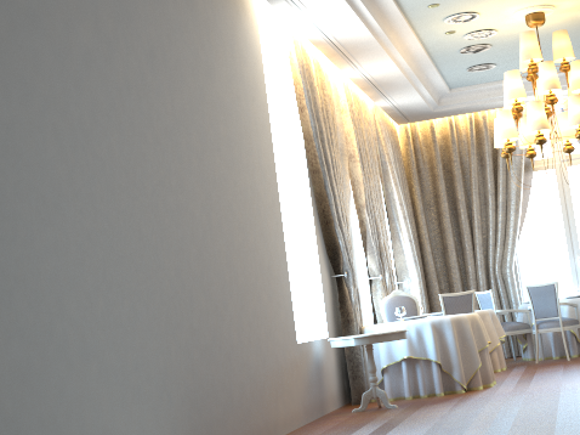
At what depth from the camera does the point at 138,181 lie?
7.09 m

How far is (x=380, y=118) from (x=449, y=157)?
2.04 m

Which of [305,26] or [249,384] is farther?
[305,26]

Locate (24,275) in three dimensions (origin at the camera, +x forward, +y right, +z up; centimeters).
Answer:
(543, -134, -29)

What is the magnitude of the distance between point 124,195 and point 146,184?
0.41 m

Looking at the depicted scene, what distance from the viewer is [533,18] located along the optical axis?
12.8 metres

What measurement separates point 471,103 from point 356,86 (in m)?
2.82

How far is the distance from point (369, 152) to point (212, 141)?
6.54 meters

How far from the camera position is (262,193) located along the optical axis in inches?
394

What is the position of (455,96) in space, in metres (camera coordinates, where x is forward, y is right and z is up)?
(17.19, 2.65, 1.94)

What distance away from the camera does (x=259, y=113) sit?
10.3 m

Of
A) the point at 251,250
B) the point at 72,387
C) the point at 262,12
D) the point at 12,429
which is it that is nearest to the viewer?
the point at 12,429

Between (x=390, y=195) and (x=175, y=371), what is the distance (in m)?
9.78

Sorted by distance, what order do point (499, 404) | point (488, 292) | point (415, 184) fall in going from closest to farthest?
point (499, 404) < point (488, 292) < point (415, 184)

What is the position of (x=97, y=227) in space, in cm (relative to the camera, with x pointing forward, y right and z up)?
(636, -114, -6)

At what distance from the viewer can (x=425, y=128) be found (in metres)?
18.2

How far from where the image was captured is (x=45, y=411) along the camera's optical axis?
17.9 feet

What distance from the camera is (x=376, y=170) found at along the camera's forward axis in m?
15.3

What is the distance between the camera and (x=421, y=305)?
1541 centimetres

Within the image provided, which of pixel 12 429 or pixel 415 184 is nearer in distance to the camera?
pixel 12 429

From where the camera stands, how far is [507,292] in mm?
17468

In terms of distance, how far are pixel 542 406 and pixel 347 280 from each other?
11.5 feet

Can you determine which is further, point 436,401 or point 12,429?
point 436,401
